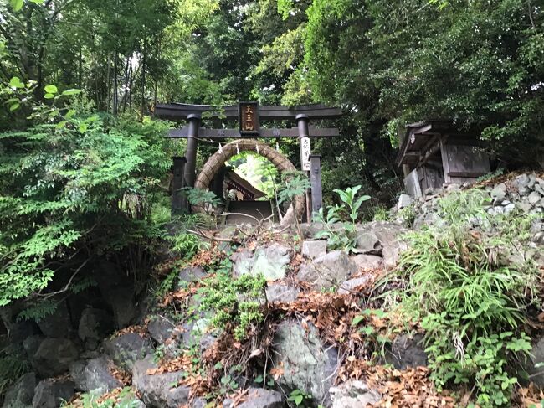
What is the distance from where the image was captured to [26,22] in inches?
248

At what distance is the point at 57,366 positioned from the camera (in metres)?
5.94

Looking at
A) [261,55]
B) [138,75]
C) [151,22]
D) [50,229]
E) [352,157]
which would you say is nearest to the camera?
[50,229]

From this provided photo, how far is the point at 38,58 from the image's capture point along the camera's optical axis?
21.6 feet

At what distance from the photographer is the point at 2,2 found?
584cm

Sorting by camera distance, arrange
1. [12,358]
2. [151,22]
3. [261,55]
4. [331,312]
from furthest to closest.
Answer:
[261,55]
[151,22]
[12,358]
[331,312]

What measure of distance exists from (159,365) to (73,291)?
8.59 feet

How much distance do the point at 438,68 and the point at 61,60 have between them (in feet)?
26.3

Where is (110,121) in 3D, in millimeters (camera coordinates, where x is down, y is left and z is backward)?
(-1580, 3104, -6746)

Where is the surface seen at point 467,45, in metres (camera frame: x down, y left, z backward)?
(-3.17, -3.92, -7.02)

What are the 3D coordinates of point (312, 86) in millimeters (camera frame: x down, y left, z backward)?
(-4112, -1424, -12289)

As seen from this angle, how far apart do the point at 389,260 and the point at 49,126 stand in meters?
5.39

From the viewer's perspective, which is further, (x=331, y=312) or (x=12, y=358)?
(x=12, y=358)

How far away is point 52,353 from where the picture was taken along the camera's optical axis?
19.6ft

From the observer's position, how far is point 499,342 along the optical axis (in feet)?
9.77

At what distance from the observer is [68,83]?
779 cm

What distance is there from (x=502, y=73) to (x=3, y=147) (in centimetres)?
892

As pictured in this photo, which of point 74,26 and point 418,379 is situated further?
point 74,26

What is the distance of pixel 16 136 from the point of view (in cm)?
574

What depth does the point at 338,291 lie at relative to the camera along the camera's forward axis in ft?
14.0

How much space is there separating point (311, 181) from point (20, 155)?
5.95 m

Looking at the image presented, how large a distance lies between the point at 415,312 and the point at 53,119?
18.0 ft

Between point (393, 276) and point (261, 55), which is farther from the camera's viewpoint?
point (261, 55)
